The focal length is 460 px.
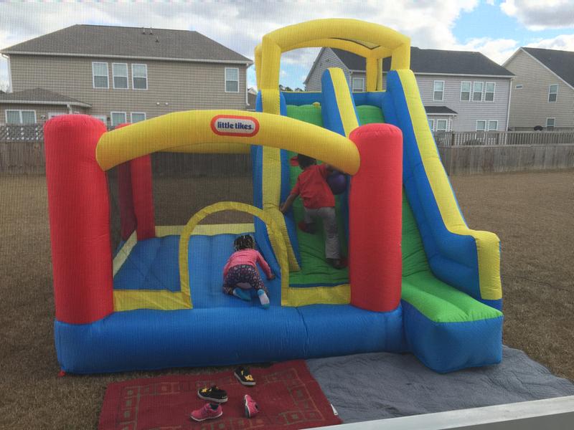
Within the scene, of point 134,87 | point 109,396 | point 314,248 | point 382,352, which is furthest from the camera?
point 134,87

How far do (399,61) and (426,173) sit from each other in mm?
1743

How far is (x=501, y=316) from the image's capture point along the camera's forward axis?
303cm

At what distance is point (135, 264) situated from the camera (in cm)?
334

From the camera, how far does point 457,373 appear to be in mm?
3029

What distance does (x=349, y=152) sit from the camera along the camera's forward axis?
10.3ft

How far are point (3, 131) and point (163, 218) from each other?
1197 centimetres

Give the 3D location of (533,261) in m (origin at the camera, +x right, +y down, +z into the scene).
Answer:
(2.98, 0.56, 5.56)

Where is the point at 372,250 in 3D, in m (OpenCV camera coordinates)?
(0.58, 0.24, 3.15)

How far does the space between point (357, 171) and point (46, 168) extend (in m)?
2.04

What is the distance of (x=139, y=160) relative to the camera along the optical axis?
3.67 m

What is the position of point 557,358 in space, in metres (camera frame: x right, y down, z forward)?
(1.90, 1.01, 3.23)

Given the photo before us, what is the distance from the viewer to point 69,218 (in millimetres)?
2852

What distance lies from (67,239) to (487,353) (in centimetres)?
280

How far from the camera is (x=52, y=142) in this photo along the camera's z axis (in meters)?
2.83

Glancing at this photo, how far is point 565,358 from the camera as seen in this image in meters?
3.23

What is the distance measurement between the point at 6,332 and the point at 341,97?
369 cm

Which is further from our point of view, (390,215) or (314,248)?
(314,248)

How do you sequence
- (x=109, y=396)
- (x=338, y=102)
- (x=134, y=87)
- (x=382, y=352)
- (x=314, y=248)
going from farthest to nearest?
(x=134, y=87)
(x=338, y=102)
(x=314, y=248)
(x=382, y=352)
(x=109, y=396)

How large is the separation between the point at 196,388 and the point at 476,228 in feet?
19.4

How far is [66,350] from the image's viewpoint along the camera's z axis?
293 cm

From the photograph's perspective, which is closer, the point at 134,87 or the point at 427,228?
the point at 427,228

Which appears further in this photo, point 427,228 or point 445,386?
point 427,228
